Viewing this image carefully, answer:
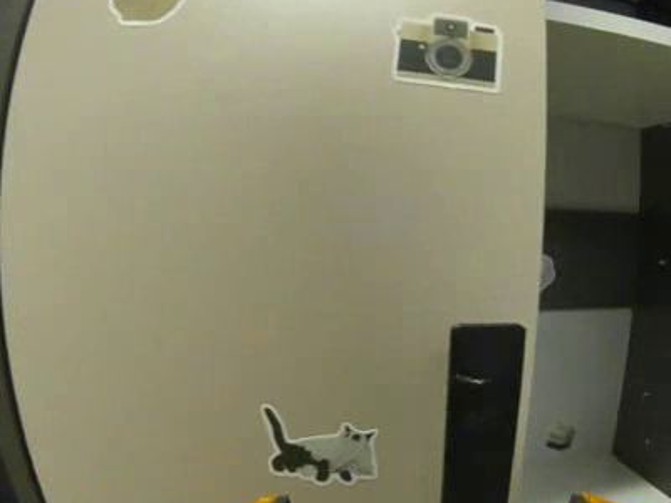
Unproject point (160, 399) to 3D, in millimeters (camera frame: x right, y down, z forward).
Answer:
(-79, 72, 218)

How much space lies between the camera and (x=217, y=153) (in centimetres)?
21.3

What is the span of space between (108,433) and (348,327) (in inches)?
4.93

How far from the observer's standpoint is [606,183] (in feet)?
1.690

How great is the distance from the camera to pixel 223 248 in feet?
0.707

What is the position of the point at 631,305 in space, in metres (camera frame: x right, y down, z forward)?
(0.324, 0.067, 0.524)

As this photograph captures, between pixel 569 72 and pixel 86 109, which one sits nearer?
pixel 86 109

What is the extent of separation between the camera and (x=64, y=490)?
8.59 inches

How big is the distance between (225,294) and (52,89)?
5.15 inches

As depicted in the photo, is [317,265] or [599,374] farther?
[599,374]

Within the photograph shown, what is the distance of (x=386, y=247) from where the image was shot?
216 millimetres

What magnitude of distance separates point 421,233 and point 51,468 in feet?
0.716

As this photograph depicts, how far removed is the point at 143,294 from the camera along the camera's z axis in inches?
8.47

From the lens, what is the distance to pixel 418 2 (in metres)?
0.210

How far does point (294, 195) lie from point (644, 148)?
46.5cm

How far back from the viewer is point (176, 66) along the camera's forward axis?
0.210m

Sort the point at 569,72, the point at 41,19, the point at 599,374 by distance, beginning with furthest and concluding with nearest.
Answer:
the point at 599,374 → the point at 569,72 → the point at 41,19

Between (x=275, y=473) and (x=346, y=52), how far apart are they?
0.688ft

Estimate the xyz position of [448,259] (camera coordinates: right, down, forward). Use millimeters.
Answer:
(46, 3, 217)

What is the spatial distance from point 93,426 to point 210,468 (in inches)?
2.31

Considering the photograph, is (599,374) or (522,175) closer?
(522,175)

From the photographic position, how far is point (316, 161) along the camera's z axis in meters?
0.214

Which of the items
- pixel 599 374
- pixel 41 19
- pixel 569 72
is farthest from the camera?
pixel 599 374
